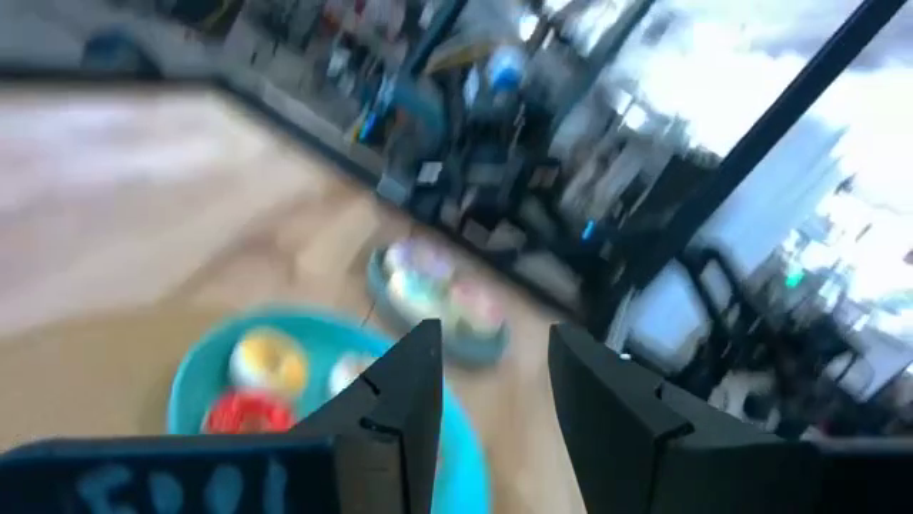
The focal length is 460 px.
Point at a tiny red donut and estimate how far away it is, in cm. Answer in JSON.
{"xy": [246, 413], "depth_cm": 22.7}
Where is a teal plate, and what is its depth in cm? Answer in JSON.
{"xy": [331, 336], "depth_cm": 33.4}
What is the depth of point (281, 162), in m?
0.60
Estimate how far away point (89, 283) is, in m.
0.27
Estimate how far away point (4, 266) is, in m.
0.24
